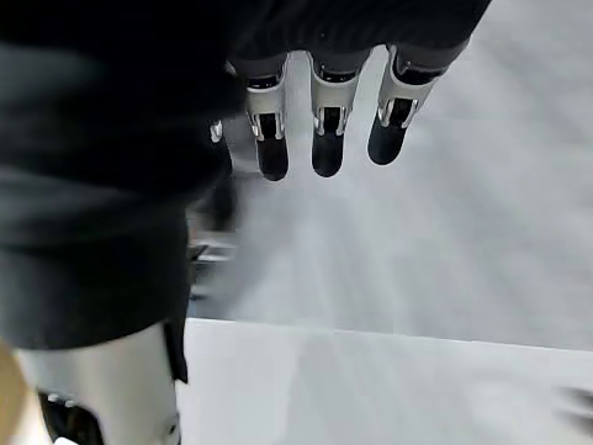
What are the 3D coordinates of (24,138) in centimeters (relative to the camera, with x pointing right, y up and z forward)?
(-3.2, 1.0, 4.4)

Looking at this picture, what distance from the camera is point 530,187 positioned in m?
0.74

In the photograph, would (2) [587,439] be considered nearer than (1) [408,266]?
Yes

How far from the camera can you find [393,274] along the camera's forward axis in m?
0.83

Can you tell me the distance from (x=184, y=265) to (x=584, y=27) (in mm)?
1160

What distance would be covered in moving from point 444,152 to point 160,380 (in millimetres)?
857

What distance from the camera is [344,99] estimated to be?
5.45 inches

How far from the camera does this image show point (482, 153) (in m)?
0.79

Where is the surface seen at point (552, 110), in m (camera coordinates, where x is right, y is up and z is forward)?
(0.584, 0.256, 0.841)

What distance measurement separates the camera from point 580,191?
719mm

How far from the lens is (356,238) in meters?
0.94

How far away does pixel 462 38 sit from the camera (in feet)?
0.24

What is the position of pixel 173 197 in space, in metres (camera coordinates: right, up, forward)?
(-0.018, 0.004, 0.054)

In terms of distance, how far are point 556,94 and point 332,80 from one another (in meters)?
0.97

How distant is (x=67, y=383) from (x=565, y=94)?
3.510ft

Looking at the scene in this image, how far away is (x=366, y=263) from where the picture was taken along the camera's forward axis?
0.89 meters

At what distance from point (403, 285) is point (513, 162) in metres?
0.34

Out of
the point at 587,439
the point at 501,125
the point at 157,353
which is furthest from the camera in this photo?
the point at 501,125

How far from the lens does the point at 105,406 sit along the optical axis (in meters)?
0.06

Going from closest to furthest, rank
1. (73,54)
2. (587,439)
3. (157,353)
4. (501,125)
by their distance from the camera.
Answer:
(73,54) < (157,353) < (587,439) < (501,125)

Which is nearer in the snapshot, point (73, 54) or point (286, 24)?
point (73, 54)

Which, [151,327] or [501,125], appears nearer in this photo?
[151,327]

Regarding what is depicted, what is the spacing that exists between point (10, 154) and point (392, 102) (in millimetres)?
119
